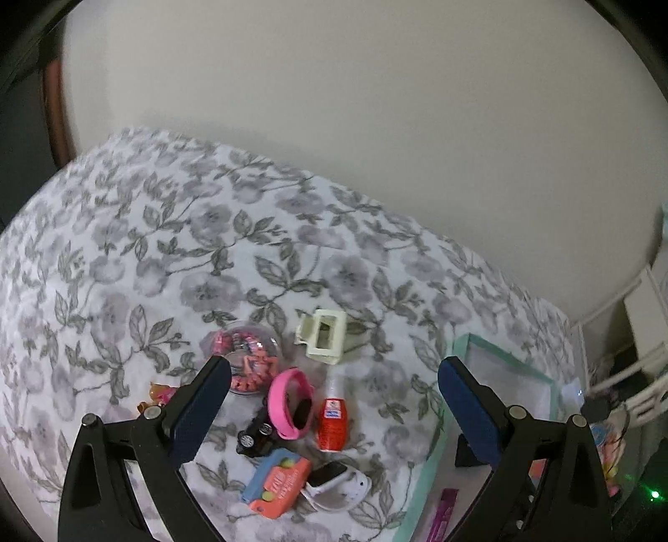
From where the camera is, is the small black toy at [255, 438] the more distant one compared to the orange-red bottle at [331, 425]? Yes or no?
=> No
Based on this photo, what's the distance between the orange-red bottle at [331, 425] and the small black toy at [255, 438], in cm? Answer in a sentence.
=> A straight line from the orange-red bottle at [331, 425] to the small black toy at [255, 438] would be 7.0 cm long.
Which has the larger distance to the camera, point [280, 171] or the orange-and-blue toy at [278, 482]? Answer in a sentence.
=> From the camera's viewpoint, the farther of point [280, 171] and the orange-and-blue toy at [278, 482] is point [280, 171].
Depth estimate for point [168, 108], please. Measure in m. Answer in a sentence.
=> Point [168, 108] appears at a camera distance of 0.399 m.
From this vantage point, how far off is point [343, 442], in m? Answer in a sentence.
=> Point [343, 442] appears at a camera distance of 0.204 m.
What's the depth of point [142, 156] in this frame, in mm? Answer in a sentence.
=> From the viewpoint of this photo, point [142, 156] is 369 mm away.
